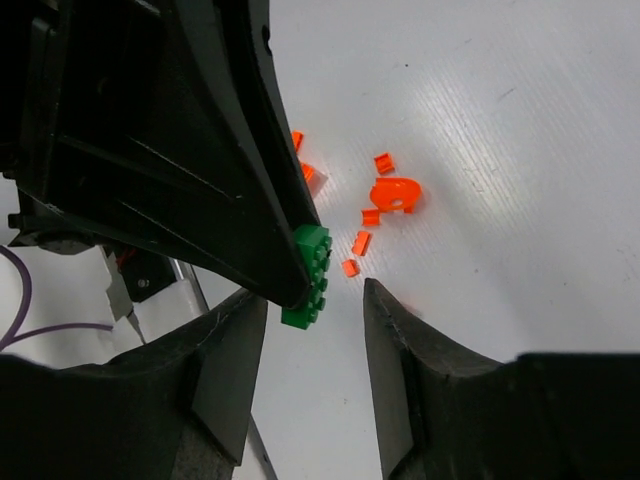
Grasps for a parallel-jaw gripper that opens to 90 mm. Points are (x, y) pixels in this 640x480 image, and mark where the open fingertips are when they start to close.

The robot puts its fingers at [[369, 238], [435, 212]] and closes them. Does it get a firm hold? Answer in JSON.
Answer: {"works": false, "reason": "slips"}

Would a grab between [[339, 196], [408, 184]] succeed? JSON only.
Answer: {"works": false, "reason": "finger_hits_object"}

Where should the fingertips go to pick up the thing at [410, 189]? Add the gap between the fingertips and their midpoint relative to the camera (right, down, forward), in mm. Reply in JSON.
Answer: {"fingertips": [[362, 204], [435, 193]], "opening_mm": 70, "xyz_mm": [67, -37, 375]}

